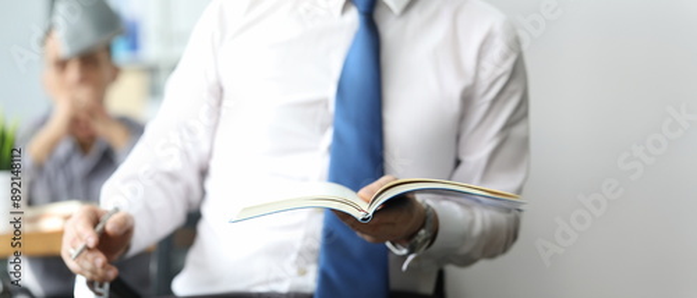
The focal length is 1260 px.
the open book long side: 0.29 m
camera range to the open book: 1.27 m
